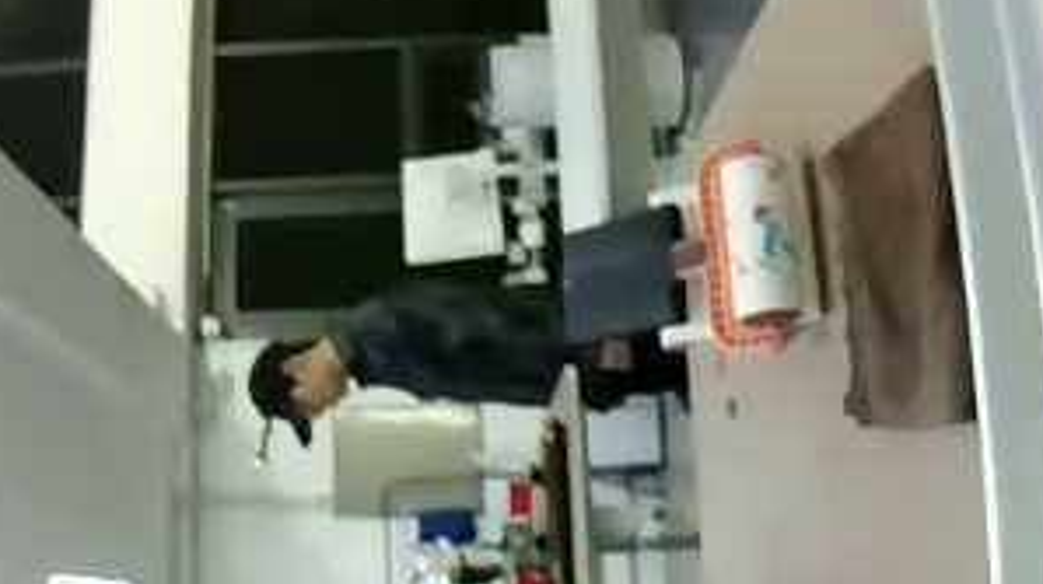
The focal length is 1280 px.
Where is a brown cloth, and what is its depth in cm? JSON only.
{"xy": [887, 183], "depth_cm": 61.8}
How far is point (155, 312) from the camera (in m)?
5.671
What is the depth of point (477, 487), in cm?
596.7
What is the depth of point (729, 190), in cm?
77.9
